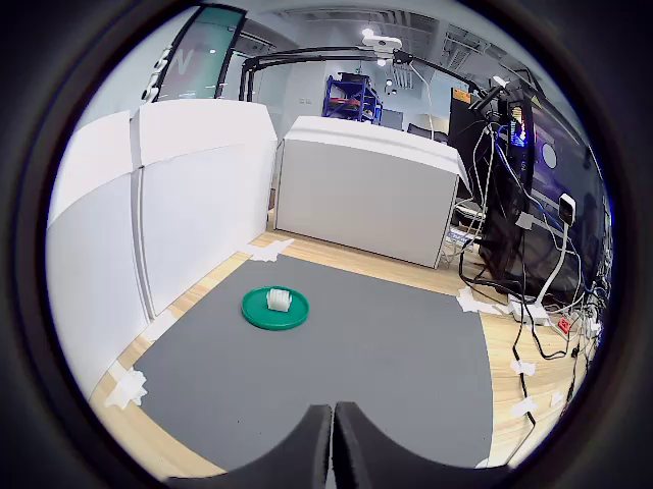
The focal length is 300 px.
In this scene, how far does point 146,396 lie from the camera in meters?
0.17

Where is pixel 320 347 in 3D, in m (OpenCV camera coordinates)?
(-0.010, 0.105, 0.306)

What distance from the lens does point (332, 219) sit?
55.8cm

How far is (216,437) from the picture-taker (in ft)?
0.54

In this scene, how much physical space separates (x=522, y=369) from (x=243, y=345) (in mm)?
376

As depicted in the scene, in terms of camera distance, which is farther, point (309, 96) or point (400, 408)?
point (309, 96)

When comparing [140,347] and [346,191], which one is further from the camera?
[346,191]

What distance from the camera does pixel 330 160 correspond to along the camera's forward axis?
1.666ft

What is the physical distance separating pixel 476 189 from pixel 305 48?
1.660 ft

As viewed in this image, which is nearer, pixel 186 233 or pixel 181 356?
pixel 181 356

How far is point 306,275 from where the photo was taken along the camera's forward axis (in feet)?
1.47

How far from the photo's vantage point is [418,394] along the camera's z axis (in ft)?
0.81

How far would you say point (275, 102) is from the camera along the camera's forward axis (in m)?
3.85

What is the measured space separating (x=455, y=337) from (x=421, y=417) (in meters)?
0.15

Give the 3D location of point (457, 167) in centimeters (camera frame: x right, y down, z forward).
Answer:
(23.1, -15.4, 45.1)

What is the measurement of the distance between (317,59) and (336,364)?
0.55 meters

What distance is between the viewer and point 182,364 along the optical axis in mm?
237
